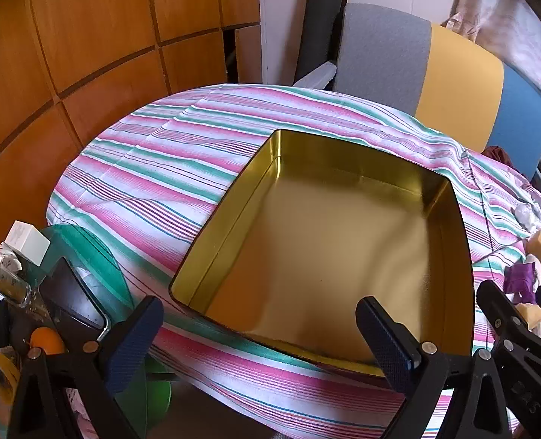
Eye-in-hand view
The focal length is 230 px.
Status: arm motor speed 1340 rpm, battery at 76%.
### In this picture, how far from the camera is the spot at <83, 114>?
Around 42.3 cm

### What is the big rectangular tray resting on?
A table covered with a cloth

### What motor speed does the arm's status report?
1340 rpm

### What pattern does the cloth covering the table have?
Multicoloured stripes

### Identify whichever of the point seen at <102, 264> and the spot at <203, 79> lies farther from the camera.
The spot at <203, 79>

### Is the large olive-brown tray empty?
Yes, it's empty

